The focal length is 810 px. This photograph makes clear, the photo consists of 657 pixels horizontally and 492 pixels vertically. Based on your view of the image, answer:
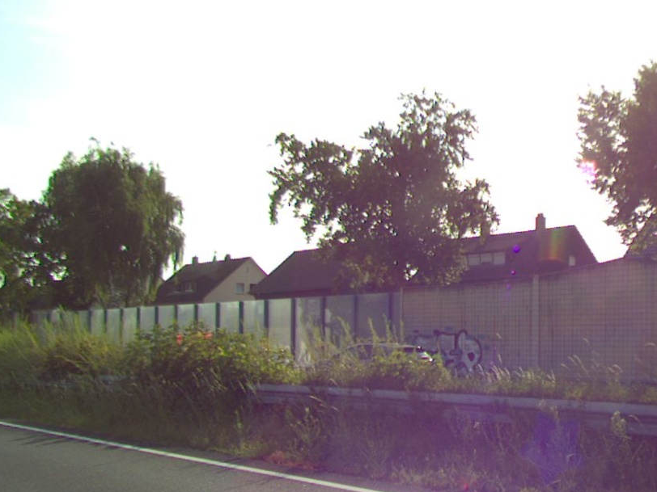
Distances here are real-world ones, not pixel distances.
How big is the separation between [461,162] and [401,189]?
14.6ft

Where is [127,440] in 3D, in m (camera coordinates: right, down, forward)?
(-2.95, 2.86, 12.74)

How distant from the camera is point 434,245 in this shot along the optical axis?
36219 mm

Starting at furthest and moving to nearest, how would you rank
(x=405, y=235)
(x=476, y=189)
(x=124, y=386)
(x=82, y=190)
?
(x=82, y=190) → (x=476, y=189) → (x=405, y=235) → (x=124, y=386)

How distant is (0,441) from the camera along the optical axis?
41.9ft

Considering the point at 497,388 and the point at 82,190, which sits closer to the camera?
the point at 497,388

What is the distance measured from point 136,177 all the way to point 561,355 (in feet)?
133

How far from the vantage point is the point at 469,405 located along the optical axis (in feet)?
30.4

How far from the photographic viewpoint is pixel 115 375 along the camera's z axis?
17051 mm

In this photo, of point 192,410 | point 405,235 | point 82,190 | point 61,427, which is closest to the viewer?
point 192,410

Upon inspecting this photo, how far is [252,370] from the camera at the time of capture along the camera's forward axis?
45.7 ft

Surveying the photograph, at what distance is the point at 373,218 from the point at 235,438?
26310mm

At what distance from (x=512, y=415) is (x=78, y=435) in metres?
7.27

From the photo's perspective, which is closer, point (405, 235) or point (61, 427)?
point (61, 427)

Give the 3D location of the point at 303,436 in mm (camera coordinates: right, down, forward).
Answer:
(-318, 2498, 11004)

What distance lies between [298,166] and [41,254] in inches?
1159

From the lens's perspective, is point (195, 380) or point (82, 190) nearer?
point (195, 380)

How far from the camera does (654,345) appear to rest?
20452 mm

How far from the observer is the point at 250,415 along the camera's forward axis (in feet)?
41.1

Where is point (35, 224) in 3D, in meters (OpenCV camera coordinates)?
(-19.16, -1.18, 59.65)

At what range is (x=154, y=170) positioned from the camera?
204 feet

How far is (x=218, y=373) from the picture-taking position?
1407cm

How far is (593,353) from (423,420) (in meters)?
13.7
